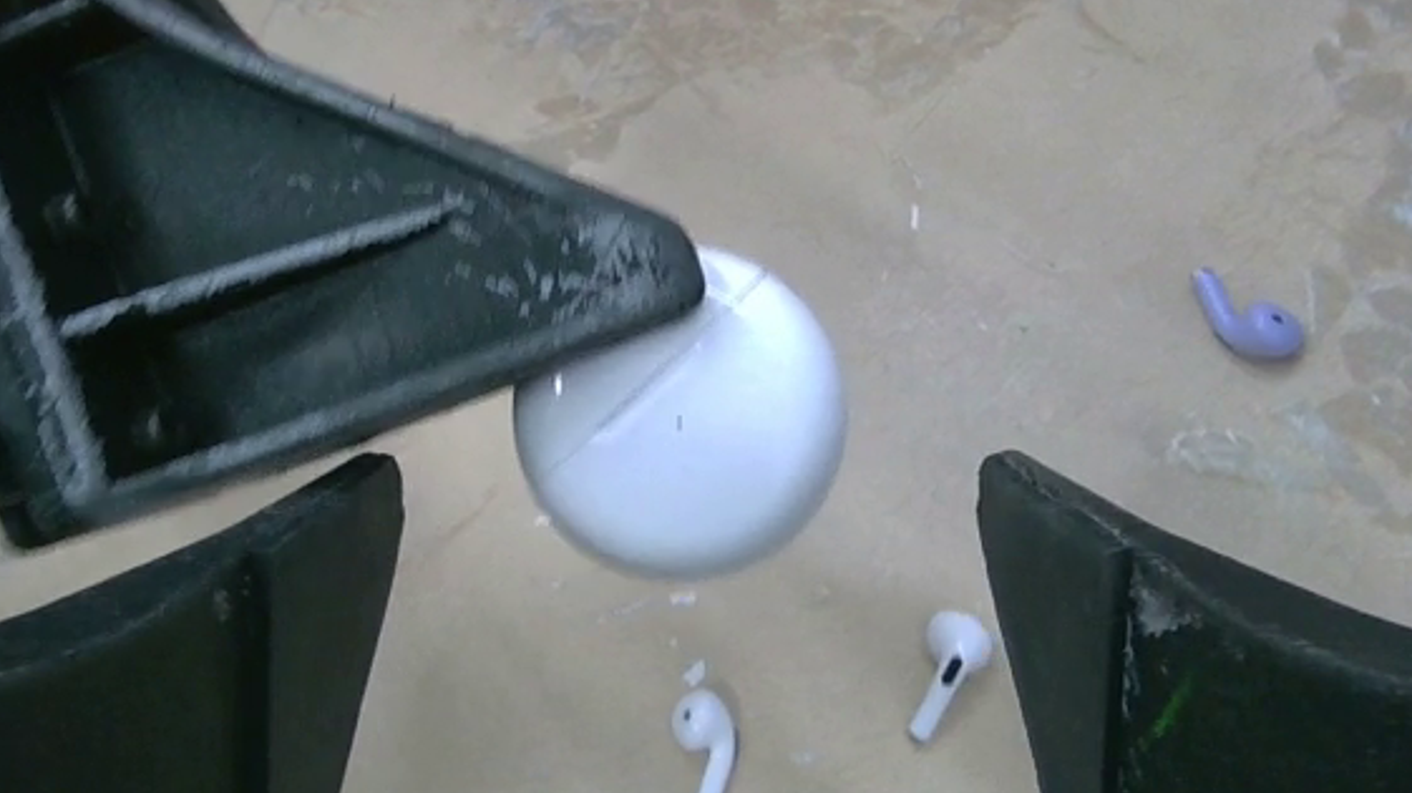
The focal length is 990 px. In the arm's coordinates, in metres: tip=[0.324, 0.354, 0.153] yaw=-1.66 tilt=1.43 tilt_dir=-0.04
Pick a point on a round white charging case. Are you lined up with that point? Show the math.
Round white charging case: pixel (683, 449)
Going straight down, the gripper lands at: (688, 473)
Gap right in the image ≈ 0.003 m
Gap up in the image ≈ -0.002 m
Image right, in the arm's axes = (cos(yaw), sin(yaw)) = (cos(-1.66), sin(-1.66)) = (-0.089, -0.996)
Image up, in the arm's axes = (-sin(yaw), cos(yaw)) = (0.996, -0.089)
Move = gap right × image right + gap up × image up = 0.003 × (-0.089, -0.996) + (-0.002) × (0.996, -0.089) = (-0.002, -0.003) m
Target = tip + move = (0.324, 0.354) + (-0.002, -0.003) = (0.322, 0.351) m
Length of the move = √((-0.002)² + (-0.003)²) = 0.004 m
Lined up (within 0.02 m)? 0.004 < 0.02, so yes
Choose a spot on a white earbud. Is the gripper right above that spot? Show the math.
White earbud: pixel (706, 726)
Going straight down, the gripper lands at: (688, 473)
Gap right in the image ≈ -0.041 m
Gap up in the image ≈ -0.012 m
Image right, in the arm's axes = (cos(yaw), sin(yaw)) = (cos(-1.66), sin(-1.66)) = (-0.089, -0.996)
Image up, in the arm's axes = (-sin(yaw), cos(yaw)) = (0.996, -0.089)
Move = gap right × image right + gap up × image up = -0.041 × (-0.089, -0.996) + (-0.012) × (0.996, -0.089) = (-0.008, 0.042) m
Target = tip + move = (0.324, 0.354) + (-0.008, 0.042) = (0.316, 0.396) m
Length of the move = √((-0.008)² + 0.042²) = 0.043 m
Lined up (within 0.02 m)? 0.043 ≥ 0.02, so no
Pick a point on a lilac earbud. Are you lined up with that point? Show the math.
Lilac earbud: pixel (1264, 331)
Going straight down, the gripper lands at: (688, 473)
Gap right in the image ≈ 0.116 m
Gap up in the image ≈ 0.076 m
Image right, in the arm's axes = (cos(yaw), sin(yaw)) = (cos(-1.66), sin(-1.66)) = (-0.089, -0.996)
Image up, in the arm's axes = (-sin(yaw), cos(yaw)) = (0.996, -0.089)
Move = gap right × image right + gap up × image up = 0.116 × (-0.089, -0.996) + 0.076 × (0.996, -0.089) = (0.065, -0.122) m
Target = tip + move = (0.324, 0.354) + (0.065, -0.122) = (0.389, 0.232) m
Length of the move = √(0.065² + (-0.122)²) = 0.138 m
Lined up (within 0.02 m)? 0.138 ≥ 0.02, so no
